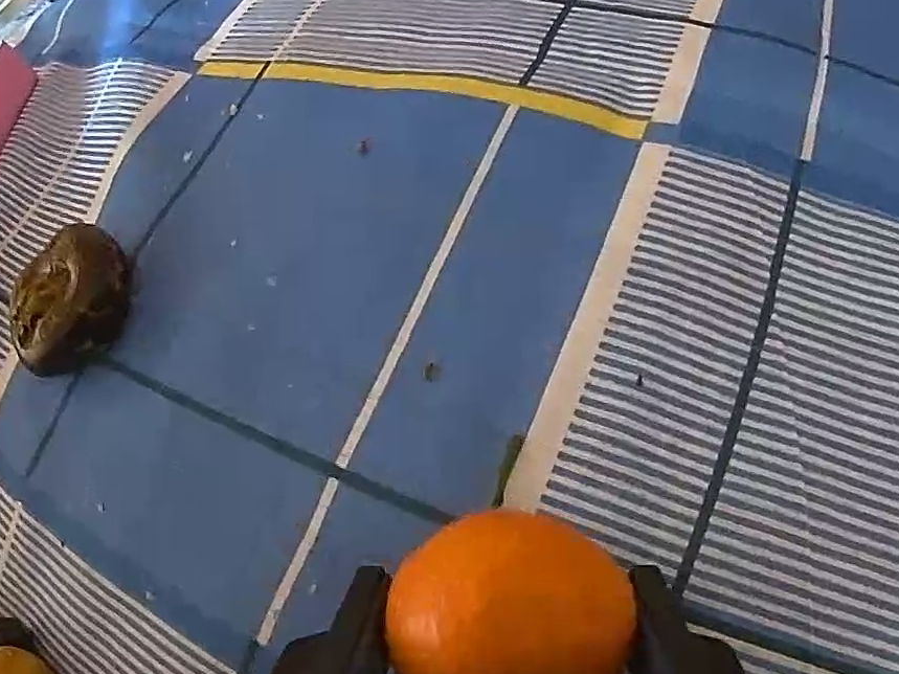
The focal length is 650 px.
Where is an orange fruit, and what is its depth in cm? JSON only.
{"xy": [511, 618], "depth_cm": 9.2}
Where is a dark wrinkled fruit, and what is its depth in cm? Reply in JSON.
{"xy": [69, 306], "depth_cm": 14.5}
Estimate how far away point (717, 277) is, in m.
0.139
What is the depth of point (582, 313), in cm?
14.2
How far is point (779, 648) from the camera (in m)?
0.114
